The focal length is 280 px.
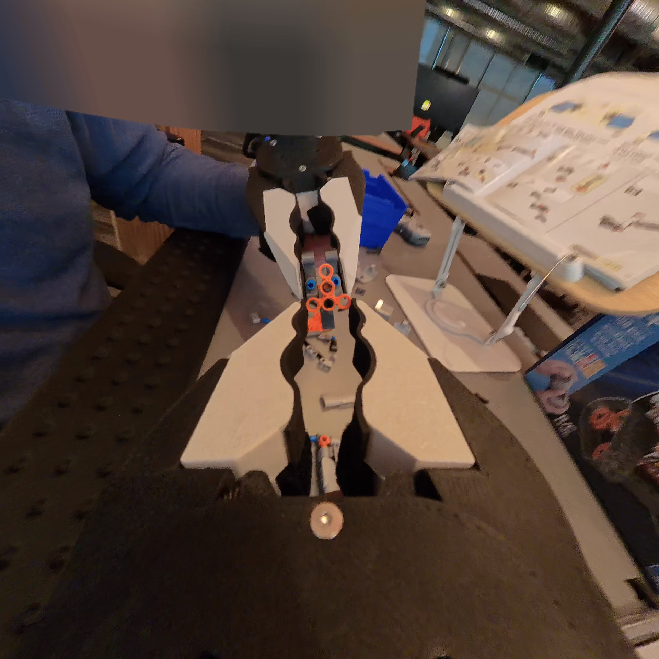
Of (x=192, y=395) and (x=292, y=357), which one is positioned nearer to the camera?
(x=192, y=395)

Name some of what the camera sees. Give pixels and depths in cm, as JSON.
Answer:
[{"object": "instruction booklet", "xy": [552, 185], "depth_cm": 32.6}, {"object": "grey assembly", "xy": [308, 264], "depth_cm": 18.2}]

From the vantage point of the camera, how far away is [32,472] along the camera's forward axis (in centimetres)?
16.3

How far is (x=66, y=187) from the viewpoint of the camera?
0.234 meters

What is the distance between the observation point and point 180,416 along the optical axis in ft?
0.238

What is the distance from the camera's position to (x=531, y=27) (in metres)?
4.400

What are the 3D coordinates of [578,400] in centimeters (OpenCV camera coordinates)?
(29.8, 8.5, 33.1)

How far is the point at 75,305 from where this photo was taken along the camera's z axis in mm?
250

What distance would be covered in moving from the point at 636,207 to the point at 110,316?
0.526 m

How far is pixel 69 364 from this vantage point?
0.214 m

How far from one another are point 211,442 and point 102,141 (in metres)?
0.384

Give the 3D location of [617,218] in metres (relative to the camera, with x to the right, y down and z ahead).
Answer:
(0.293, -0.112, 0.281)

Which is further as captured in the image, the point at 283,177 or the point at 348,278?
the point at 283,177

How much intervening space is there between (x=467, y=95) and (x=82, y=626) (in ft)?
21.918

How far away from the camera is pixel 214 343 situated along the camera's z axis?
0.964 feet

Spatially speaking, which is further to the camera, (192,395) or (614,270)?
(614,270)

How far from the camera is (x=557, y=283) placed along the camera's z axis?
0.958 ft

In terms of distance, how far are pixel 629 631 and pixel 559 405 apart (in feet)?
0.665
